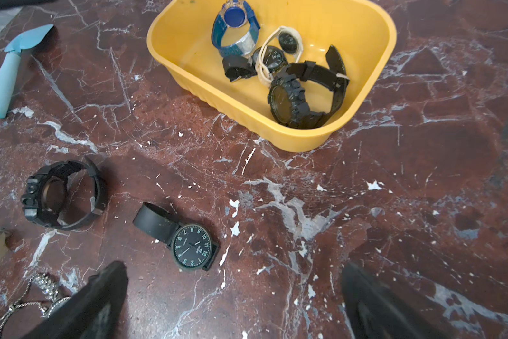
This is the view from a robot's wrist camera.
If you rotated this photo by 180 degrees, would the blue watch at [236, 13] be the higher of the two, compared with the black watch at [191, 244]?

no

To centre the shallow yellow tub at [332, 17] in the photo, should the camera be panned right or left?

right

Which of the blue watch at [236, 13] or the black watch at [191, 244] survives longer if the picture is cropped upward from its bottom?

the blue watch

